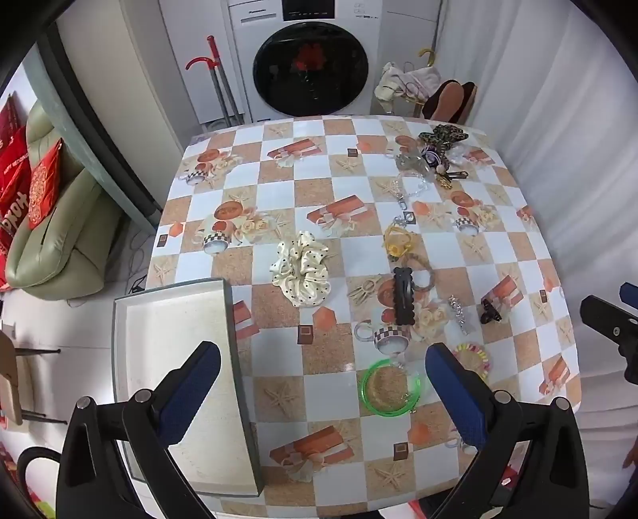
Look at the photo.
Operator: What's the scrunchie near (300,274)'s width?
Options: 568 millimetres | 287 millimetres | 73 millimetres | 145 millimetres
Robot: 73 millimetres
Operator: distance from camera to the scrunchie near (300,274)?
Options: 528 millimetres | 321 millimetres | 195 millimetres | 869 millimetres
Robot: 321 millimetres
